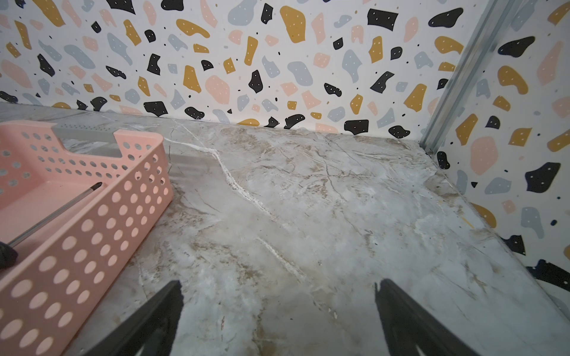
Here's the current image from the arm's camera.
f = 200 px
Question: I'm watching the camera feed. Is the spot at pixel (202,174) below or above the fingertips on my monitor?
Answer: In the photo, the spot at pixel (202,174) is above the fingertips.

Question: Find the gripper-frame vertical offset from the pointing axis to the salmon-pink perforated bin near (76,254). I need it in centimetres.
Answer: Shift 2.6 centimetres down.

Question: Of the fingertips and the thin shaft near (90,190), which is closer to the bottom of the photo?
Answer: The fingertips are closer to the bottom edge than the thin shaft near (90,190).

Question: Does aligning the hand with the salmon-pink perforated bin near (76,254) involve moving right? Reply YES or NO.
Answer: NO

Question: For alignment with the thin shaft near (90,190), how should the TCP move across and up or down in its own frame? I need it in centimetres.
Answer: You'd move 24.9 centimetres to the left and 4.8 centimetres down.

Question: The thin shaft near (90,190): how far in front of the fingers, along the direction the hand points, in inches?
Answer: Something like 6.6 inches.

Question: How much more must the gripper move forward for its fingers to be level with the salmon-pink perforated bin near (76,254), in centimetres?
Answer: 4.6 centimetres along the approach axis.

